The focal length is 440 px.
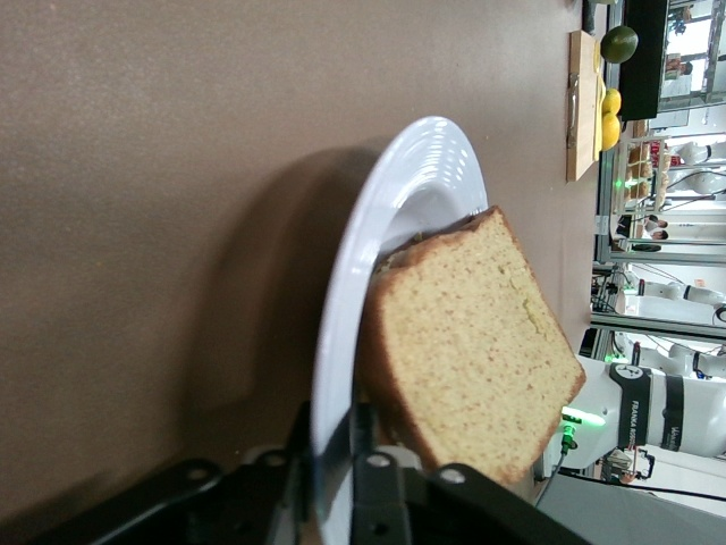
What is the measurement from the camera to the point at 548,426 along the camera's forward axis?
207 millimetres

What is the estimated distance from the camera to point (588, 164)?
0.861 m

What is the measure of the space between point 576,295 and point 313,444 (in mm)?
1011

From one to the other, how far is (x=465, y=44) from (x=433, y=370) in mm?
263

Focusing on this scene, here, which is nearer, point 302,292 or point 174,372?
point 174,372

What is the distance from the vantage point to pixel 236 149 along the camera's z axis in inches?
6.02

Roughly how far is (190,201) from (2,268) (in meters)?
0.053

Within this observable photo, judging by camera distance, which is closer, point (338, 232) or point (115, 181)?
point (115, 181)

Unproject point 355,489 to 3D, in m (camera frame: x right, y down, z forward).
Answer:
(-0.003, 0.050, 0.104)

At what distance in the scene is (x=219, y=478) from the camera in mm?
113

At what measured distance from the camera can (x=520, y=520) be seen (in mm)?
94

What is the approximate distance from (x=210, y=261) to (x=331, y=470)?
77 mm

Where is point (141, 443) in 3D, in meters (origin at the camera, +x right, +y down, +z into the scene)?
(-0.067, 0.050, 0.130)

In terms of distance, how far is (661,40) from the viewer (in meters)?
1.438

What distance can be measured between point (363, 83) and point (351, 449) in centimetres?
16.9

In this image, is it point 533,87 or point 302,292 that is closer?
point 302,292

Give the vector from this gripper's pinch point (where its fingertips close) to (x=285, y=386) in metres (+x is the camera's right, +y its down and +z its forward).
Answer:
(-0.023, -0.017, 0.017)

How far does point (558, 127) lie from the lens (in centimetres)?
66.3

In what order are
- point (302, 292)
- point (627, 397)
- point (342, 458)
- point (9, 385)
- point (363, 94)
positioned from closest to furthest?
point (9, 385)
point (342, 458)
point (302, 292)
point (363, 94)
point (627, 397)

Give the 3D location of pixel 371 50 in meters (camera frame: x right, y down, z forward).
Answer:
(0.002, -0.114, 0.219)

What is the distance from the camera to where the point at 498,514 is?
3.76 inches

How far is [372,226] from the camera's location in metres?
0.139

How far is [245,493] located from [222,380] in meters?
0.061

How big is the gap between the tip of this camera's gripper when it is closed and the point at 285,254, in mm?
76

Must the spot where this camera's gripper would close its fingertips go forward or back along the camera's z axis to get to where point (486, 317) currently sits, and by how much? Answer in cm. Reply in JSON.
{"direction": "forward", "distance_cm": 4.3}

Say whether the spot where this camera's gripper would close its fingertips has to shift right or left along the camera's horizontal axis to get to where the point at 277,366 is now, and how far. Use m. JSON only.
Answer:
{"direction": "left", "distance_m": 0.025}

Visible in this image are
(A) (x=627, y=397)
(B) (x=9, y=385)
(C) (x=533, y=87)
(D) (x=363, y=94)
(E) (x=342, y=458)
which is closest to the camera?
(B) (x=9, y=385)
